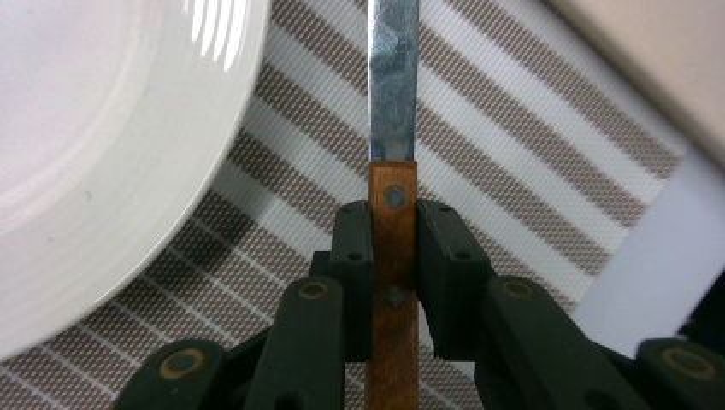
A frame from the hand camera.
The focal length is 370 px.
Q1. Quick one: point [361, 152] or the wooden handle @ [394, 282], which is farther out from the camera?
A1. Point [361, 152] is farther.

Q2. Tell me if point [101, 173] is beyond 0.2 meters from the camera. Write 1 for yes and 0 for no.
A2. 0

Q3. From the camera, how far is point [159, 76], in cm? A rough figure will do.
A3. Depth: 12 centimeters.

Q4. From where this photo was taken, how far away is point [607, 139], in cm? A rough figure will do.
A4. About 14 centimeters from the camera.

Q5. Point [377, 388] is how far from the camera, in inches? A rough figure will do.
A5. Maybe 4 inches.

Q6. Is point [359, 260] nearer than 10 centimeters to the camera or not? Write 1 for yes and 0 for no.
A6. 1

